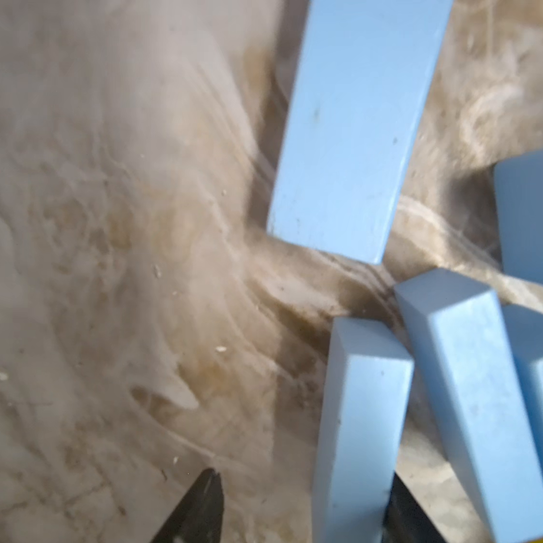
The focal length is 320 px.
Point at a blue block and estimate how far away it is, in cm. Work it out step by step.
Pixel: (370, 44)
Endpoints: (291, 100), (415, 133)
Span in the image = sqrt((415 - 291)^2 + (133 - 100)^2) = 128 px
Physical span ≈ 2.7 cm
Depth = focal length * physical span / span in the image = 320 * 2.7 / 128 = 6.8 cm
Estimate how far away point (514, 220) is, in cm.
8.2
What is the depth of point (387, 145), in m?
0.070
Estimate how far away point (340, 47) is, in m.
0.066
